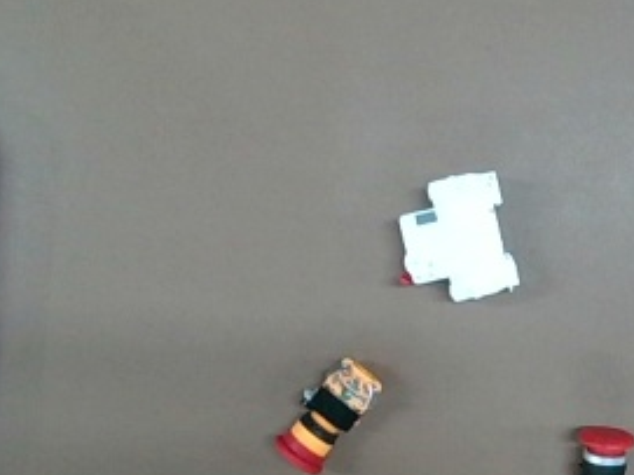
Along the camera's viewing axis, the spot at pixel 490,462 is 59.8 centimetres out.
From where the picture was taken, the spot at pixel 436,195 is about 57.3 centimetres away.
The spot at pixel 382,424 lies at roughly 61.2 centimetres from the camera.
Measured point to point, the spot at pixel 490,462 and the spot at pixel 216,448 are 18.9 centimetres apart.
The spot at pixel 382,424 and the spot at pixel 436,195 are 16.2 centimetres apart.
